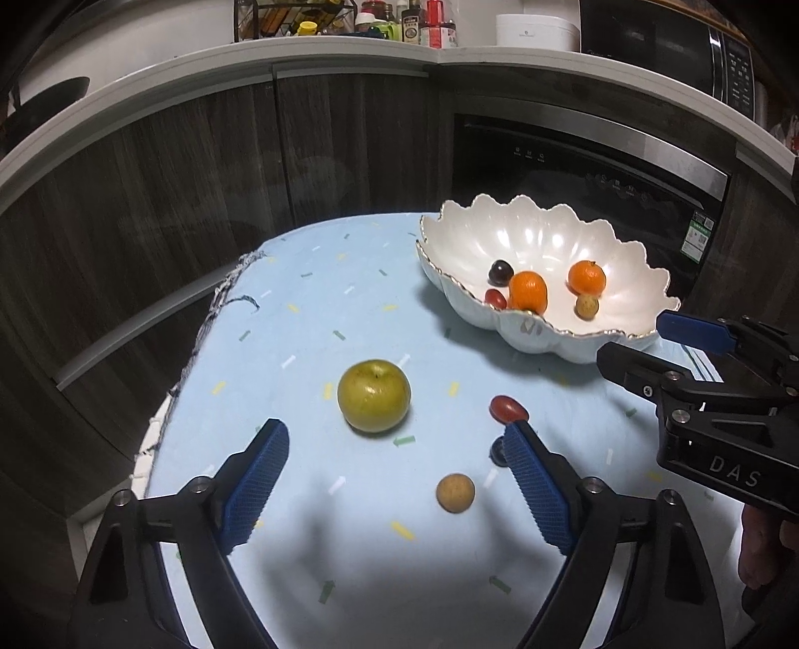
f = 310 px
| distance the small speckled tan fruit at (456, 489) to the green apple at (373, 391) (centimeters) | 7.6 |
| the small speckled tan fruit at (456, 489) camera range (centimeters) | 15.3 |
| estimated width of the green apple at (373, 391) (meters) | 0.045 |
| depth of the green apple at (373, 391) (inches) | 7.1 |
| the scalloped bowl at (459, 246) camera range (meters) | 0.344 |
